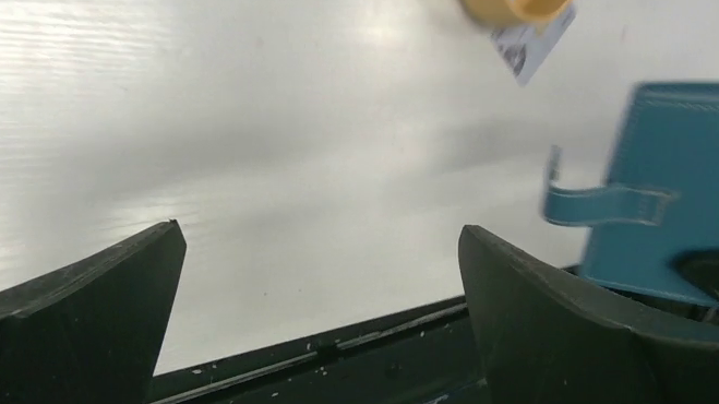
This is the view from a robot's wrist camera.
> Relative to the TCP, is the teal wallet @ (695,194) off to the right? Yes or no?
yes
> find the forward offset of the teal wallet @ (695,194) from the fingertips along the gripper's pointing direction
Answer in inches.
1.6 inches
